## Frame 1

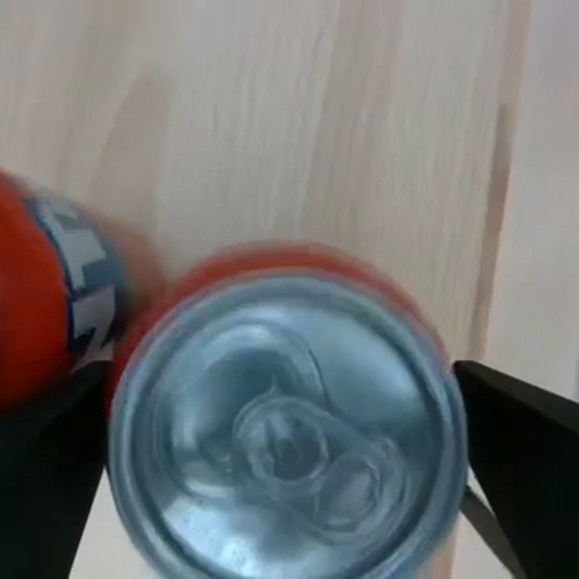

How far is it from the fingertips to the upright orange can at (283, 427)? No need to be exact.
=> 1 inch
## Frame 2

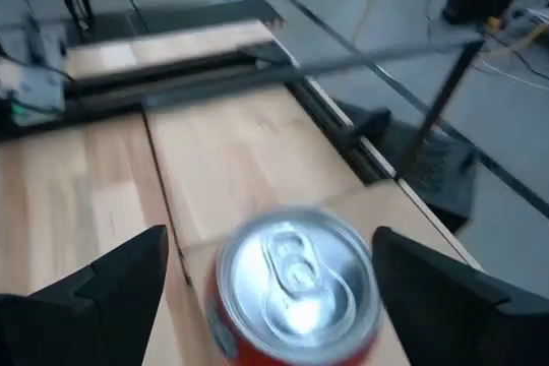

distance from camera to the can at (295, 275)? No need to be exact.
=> 5 inches
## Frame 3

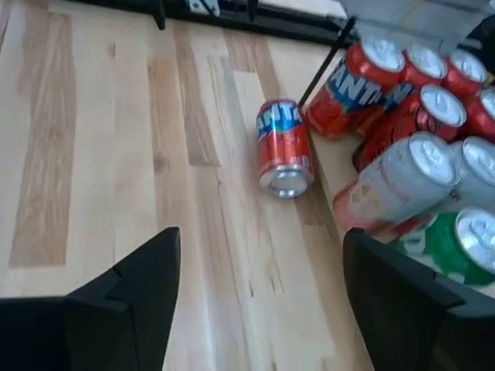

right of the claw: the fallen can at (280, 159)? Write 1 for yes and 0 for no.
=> 1
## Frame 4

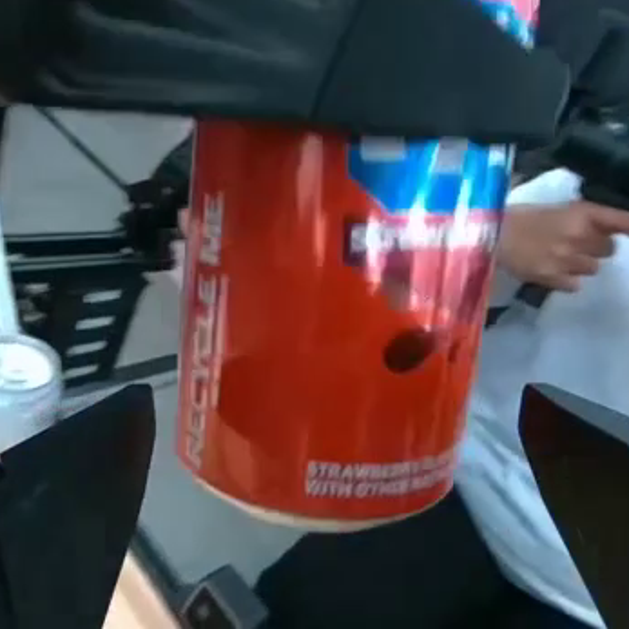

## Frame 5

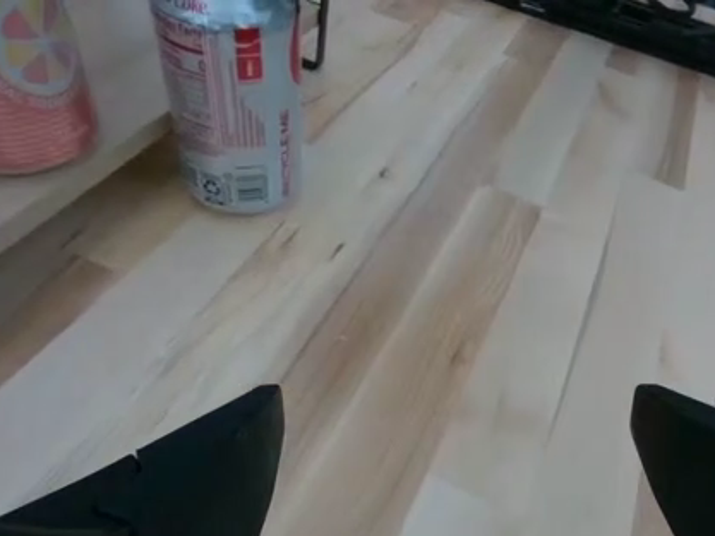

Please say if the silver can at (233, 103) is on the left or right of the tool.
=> Left
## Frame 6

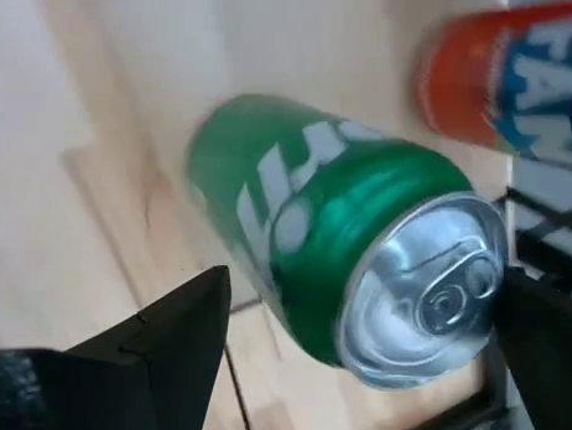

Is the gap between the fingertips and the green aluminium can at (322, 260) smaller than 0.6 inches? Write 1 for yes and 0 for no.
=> 0
